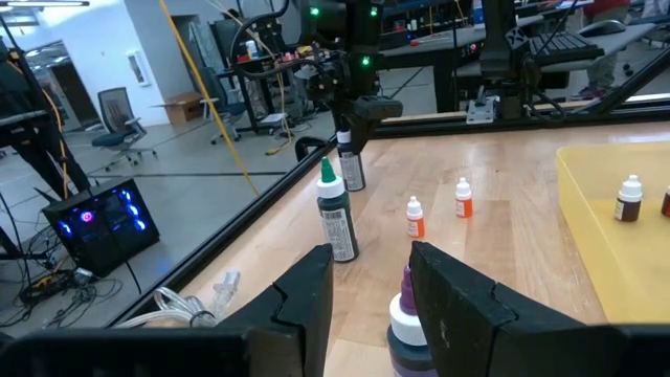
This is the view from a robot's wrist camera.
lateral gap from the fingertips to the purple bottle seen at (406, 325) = Right: 32 mm.
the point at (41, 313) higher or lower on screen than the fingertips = Lower.
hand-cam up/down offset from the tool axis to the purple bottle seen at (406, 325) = Down: 94 mm.
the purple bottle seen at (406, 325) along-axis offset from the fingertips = 72 mm.
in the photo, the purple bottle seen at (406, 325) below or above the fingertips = Below.
